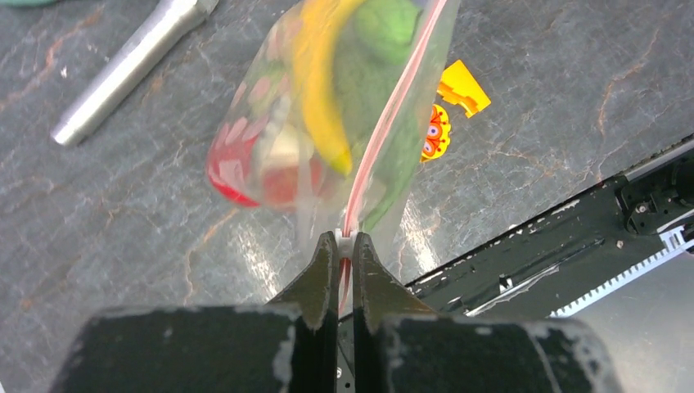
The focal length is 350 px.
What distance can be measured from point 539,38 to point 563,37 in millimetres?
35

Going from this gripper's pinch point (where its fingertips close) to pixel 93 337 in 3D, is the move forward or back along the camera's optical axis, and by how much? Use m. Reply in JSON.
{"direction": "back", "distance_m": 0.117}

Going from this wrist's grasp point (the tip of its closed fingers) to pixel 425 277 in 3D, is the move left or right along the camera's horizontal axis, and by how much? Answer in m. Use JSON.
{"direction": "right", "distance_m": 0.090}

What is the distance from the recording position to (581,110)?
0.47 meters

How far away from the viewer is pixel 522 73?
45.8 cm

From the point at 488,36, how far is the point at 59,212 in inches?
21.48

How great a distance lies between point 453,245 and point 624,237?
235 mm

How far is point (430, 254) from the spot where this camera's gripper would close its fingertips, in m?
0.30

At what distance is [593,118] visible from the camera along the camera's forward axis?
0.47 m

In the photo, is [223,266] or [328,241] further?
[223,266]

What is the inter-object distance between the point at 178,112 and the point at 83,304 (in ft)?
0.76

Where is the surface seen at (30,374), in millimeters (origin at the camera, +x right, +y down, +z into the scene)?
(-334, 184, 365)

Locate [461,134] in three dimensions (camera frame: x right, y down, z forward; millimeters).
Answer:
(137, -79, 442)

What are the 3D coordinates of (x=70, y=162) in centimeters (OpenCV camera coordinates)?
(-30.6, -3.8, 38.0)

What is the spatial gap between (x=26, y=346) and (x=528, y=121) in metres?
0.63

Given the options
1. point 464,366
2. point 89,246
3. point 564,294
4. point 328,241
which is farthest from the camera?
point 564,294

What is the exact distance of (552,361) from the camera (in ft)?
0.10

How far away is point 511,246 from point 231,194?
346 millimetres

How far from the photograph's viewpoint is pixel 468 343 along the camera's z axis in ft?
0.10

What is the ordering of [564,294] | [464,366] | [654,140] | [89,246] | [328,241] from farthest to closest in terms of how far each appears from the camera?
1. [654,140]
2. [564,294]
3. [89,246]
4. [328,241]
5. [464,366]

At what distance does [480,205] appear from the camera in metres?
0.44

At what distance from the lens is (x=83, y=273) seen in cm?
37.6

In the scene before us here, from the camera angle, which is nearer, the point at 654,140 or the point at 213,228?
the point at 213,228

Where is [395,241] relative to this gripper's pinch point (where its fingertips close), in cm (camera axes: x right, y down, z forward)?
(5.3, 3.4, 27.4)

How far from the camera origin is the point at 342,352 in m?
0.08

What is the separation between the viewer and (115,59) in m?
0.36
